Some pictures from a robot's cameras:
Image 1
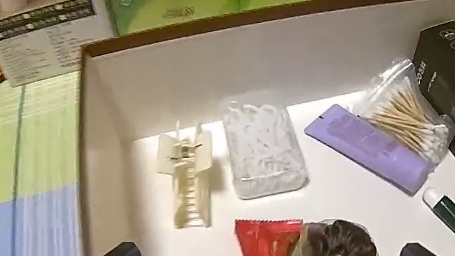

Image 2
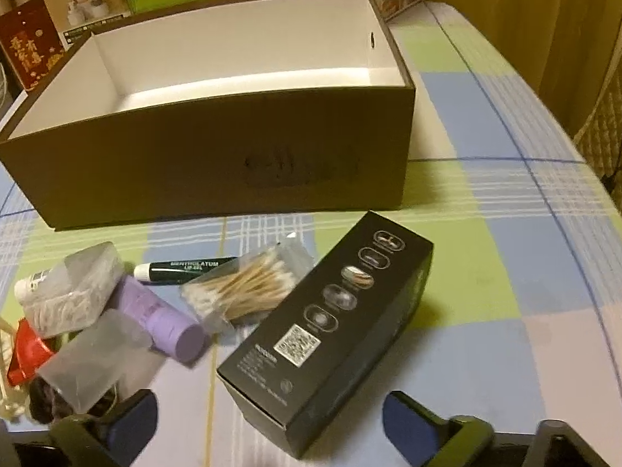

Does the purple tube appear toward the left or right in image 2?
left
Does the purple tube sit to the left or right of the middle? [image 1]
right
